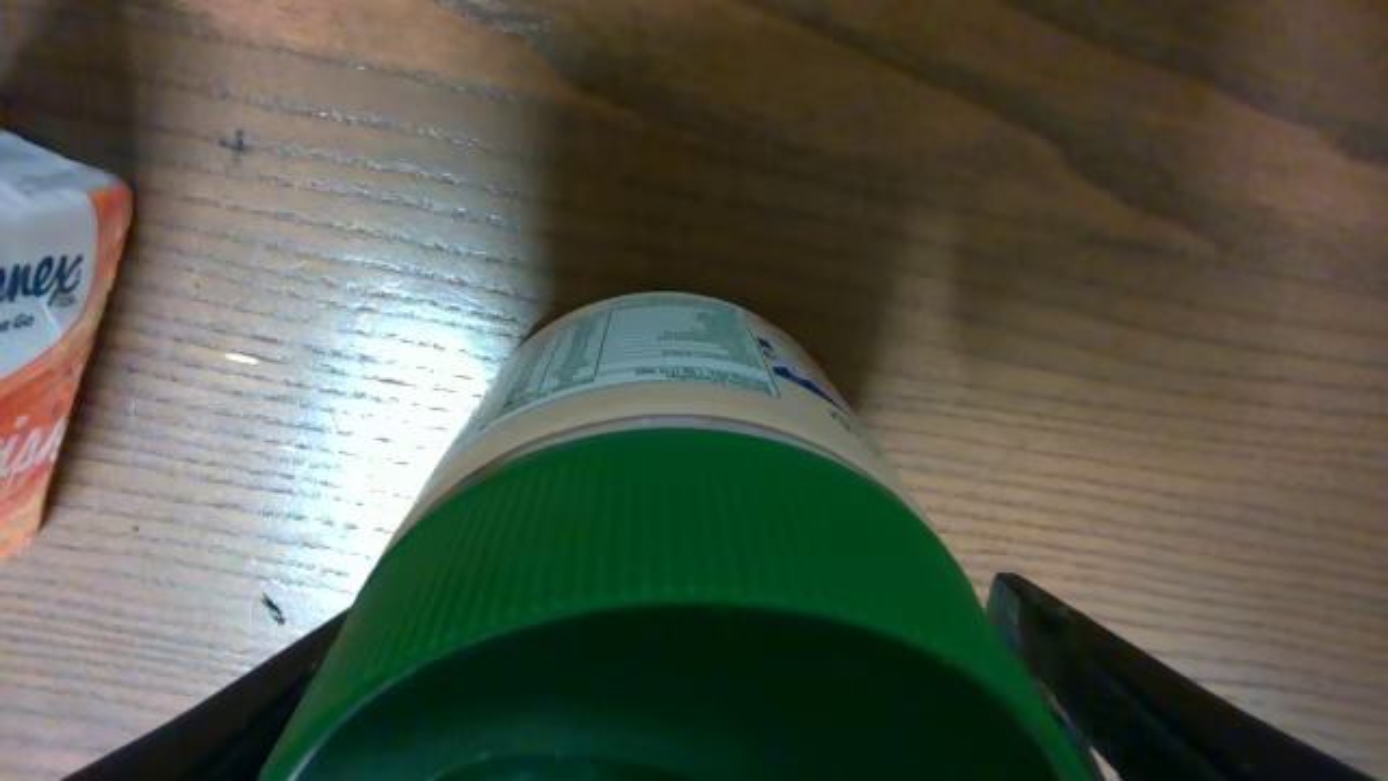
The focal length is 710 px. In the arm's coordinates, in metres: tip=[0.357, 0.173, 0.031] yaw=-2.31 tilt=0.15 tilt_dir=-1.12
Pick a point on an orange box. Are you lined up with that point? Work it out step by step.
Orange box: pixel (66, 202)
Going straight down, the gripper lands at: (675, 509)
Error right in the image ≈ -0.086 m
Error up in the image ≈ 0.057 m
Image right, in the arm's axes = (cos(yaw), sin(yaw)) = (cos(-2.31), sin(-2.31)) = (-0.674, -0.739)
Image up, in the arm's axes = (-sin(yaw), cos(yaw)) = (0.739, -0.674)
Move = error right × image right + error up × image up = -0.086 × (-0.674, -0.739) + 0.057 × (0.739, -0.674) = (0.100, 0.025) m
Target = tip + move = (0.357, 0.173) + (0.100, 0.025) = (0.457, 0.198) m
Length of the move = √(0.100² + 0.025²) = 0.103 m
Lined up (within 0.02 m)? 0.103 ≥ 0.02, so no
